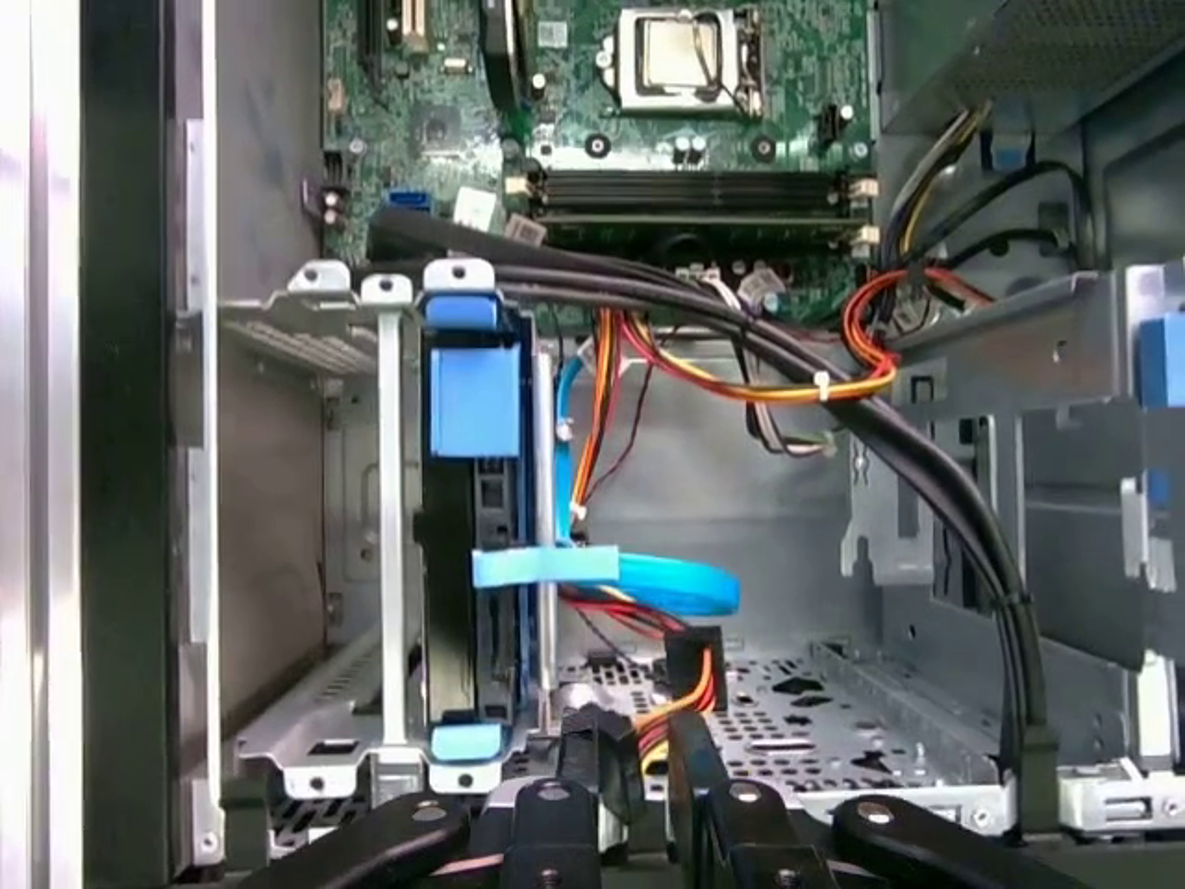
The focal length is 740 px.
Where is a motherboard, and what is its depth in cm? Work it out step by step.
Pixel: (663, 134)
Edges: (326, 162), (873, 162)
Span in the image = 873 − 326 = 547 px
Actual span ≈ 24.0 cm
Depth = focal length × actual span ÷ span in the image = 740 × 24.0 ÷ 547 = 32.5 cm
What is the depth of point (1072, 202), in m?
0.34
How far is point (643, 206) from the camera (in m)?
0.32
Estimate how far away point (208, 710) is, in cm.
16.7
